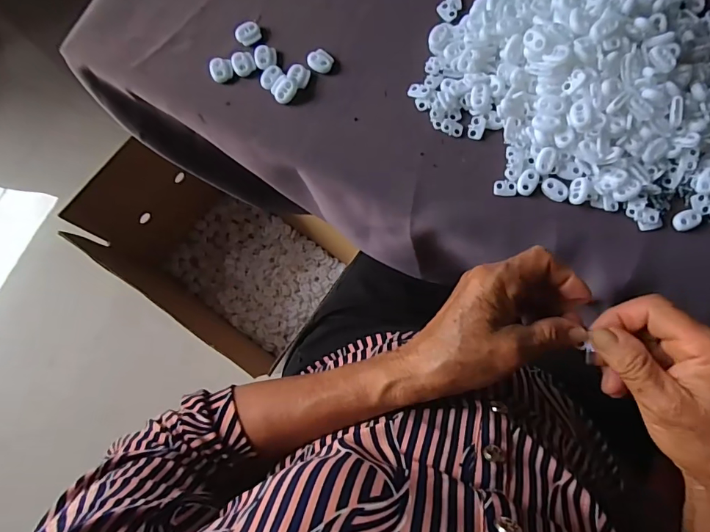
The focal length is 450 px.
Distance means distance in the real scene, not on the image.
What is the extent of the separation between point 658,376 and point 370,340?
0.211m

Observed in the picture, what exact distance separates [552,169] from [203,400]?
32.3 centimetres

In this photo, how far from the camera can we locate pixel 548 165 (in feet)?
1.192

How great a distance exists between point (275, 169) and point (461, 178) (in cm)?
16.1

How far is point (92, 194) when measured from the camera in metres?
0.641

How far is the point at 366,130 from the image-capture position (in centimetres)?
38.6

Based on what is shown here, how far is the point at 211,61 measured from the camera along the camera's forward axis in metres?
0.391

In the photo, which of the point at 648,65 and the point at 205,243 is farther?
the point at 205,243

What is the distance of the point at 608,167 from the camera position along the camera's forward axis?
359mm

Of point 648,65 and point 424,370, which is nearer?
point 424,370

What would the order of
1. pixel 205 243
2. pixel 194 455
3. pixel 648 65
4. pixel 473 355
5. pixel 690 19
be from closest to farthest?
1. pixel 473 355
2. pixel 194 455
3. pixel 648 65
4. pixel 690 19
5. pixel 205 243

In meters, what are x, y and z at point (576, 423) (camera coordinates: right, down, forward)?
(0.165, 0.117, 0.326)

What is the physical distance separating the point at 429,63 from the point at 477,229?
15.2 centimetres

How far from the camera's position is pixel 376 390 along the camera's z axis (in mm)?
273

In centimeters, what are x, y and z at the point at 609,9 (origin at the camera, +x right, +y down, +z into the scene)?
(19.8, -20.0, 34.6)

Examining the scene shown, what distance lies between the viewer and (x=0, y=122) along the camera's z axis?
1.214 m

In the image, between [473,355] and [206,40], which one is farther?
[206,40]

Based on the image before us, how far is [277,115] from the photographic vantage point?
38.8 cm

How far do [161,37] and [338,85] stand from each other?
165mm

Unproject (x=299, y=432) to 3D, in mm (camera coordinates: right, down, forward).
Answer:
(-36, 109, 292)

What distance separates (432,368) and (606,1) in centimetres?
32.0

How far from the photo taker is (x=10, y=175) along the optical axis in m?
1.277

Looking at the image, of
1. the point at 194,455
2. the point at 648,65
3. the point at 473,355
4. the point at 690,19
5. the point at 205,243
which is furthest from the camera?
the point at 205,243
